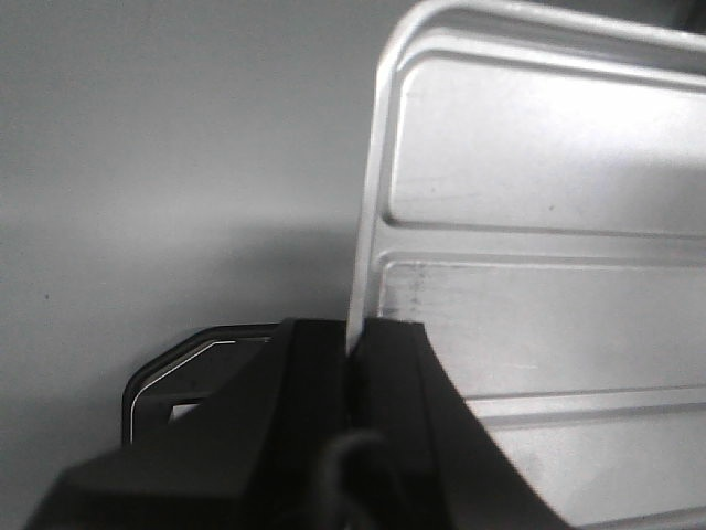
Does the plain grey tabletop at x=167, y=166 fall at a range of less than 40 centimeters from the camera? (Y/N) N.
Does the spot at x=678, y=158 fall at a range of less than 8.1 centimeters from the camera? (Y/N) N.
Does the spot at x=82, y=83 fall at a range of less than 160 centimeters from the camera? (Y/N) Y.
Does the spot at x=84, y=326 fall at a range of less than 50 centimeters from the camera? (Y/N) N.
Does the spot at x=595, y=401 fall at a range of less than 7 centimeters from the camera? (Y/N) N.
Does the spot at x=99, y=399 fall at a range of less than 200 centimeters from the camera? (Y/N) Y.
